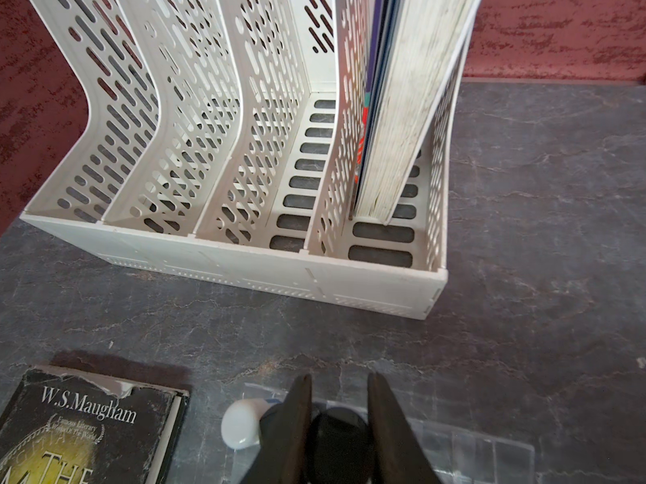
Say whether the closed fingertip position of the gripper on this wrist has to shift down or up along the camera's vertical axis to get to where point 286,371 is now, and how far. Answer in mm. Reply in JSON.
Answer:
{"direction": "down", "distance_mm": 49}

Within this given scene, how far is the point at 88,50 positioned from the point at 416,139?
30.5 centimetres

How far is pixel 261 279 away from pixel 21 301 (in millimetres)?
284

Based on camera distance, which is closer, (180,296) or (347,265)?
(347,265)

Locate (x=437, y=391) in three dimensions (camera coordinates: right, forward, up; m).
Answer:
(0.085, 0.196, -0.102)

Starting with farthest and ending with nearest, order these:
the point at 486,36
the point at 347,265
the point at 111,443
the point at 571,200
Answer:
the point at 486,36, the point at 571,200, the point at 111,443, the point at 347,265

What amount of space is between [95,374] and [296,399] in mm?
249

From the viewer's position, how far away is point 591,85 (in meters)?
0.285

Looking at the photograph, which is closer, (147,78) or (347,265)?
(347,265)

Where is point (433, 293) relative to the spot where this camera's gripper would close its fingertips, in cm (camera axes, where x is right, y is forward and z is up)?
(6.2, 6.5, 2.0)

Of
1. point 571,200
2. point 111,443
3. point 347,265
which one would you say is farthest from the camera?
point 571,200

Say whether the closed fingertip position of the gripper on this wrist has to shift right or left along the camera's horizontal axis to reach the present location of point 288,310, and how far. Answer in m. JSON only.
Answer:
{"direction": "left", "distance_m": 0.036}

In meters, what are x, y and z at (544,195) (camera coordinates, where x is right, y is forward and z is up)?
(0.208, 0.243, 0.041)

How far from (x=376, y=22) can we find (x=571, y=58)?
1.139 ft

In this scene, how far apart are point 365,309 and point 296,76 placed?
251mm

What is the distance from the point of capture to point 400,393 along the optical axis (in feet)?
0.659

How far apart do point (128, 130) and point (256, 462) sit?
34.3 cm

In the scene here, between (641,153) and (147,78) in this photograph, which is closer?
(641,153)

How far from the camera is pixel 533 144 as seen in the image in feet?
0.881

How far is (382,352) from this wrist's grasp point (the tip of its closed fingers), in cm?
13.0

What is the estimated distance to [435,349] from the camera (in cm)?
20.8

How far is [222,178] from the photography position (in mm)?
207

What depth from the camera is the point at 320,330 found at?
0.759ft

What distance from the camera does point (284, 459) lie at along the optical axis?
62mm

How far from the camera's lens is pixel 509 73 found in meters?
0.334

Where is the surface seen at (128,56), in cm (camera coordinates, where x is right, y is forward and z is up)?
(-19.9, 28.7, 17.9)

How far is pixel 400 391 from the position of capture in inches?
7.92
